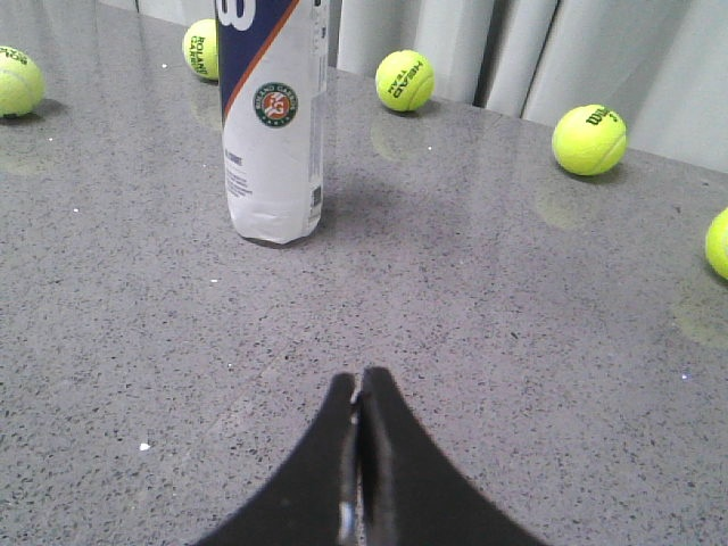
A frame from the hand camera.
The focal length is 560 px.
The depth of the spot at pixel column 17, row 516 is 25.7 cm.
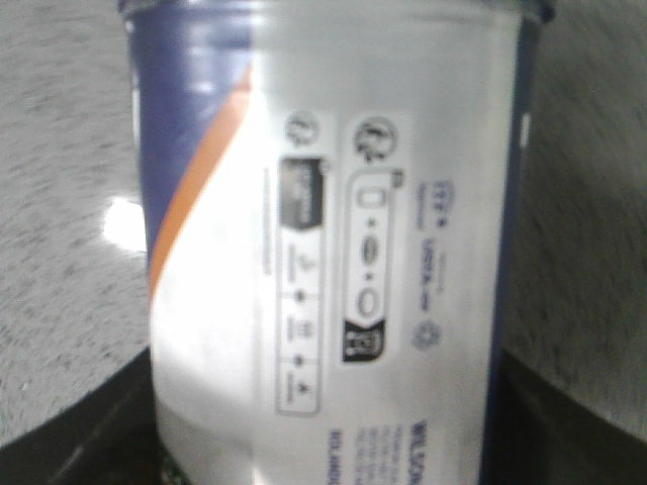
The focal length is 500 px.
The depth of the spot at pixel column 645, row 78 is 16.8 cm.
